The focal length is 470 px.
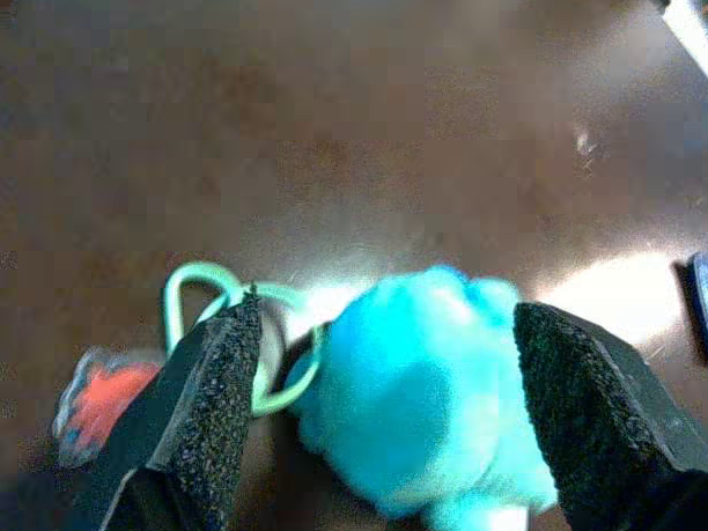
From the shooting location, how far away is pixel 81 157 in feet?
0.469

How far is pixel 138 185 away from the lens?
14.6 centimetres

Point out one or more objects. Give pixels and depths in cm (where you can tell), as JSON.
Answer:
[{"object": "plush charm", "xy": [426, 397], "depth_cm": 11.1}, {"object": "green ring", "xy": [190, 295]}]

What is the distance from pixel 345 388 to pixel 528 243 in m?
0.121

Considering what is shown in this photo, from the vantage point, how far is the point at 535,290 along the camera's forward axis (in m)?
0.194

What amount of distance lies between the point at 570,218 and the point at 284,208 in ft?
0.485

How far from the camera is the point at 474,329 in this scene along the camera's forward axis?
0.399 ft

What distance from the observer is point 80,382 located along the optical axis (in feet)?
0.358

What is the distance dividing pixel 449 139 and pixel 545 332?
139 millimetres

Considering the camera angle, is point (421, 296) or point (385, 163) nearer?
point (421, 296)

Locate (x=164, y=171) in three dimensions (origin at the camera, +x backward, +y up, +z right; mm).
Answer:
(-152, 31, -62)

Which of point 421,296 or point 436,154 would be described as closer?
point 421,296

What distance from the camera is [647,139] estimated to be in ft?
1.056

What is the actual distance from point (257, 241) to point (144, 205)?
0.119 ft

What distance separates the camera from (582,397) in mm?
81

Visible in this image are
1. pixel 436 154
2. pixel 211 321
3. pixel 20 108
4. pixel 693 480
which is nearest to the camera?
pixel 693 480

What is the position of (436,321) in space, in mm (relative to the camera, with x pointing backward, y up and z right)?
(-120, -14, 21)

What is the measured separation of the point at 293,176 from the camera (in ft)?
0.562
